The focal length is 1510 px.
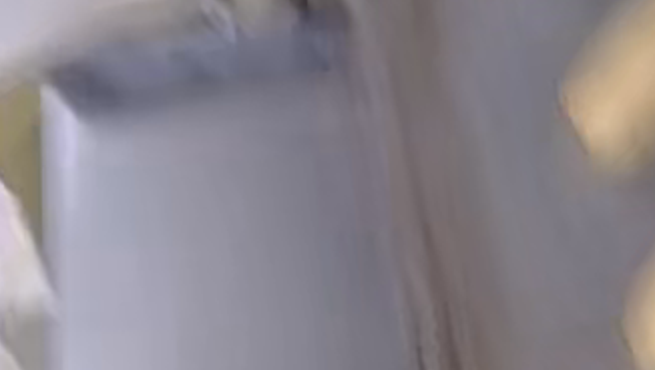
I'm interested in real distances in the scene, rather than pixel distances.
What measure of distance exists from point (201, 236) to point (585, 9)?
0.290 metres

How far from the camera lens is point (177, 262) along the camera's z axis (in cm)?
75.7

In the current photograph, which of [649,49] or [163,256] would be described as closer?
[649,49]

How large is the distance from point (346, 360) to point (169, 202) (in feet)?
0.383

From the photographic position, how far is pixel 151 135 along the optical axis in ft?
2.408

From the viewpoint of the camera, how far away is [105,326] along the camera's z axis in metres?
0.777

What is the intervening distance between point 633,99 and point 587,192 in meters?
0.032

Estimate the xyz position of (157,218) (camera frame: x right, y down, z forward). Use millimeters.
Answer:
(-84, 16, 753)

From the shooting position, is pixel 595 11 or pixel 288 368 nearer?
pixel 595 11

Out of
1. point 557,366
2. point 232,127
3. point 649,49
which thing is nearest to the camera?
point 557,366

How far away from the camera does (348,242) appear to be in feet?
2.366

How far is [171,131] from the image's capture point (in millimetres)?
731

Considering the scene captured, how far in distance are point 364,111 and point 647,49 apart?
0.756ft

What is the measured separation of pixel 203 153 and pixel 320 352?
11.2 centimetres

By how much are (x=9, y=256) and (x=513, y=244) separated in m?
1.397

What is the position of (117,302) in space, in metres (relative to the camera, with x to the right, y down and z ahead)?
(-0.107, 0.060, 0.773)

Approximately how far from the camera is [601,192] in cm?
47.8

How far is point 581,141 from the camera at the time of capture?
1.559 ft

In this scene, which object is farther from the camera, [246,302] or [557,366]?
[246,302]

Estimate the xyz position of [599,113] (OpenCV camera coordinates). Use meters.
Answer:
(0.085, -0.022, 0.472)

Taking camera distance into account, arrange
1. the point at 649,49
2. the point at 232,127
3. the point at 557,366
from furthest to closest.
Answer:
the point at 232,127 > the point at 649,49 > the point at 557,366

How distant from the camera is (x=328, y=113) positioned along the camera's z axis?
2.302 feet

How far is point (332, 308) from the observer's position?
733 millimetres
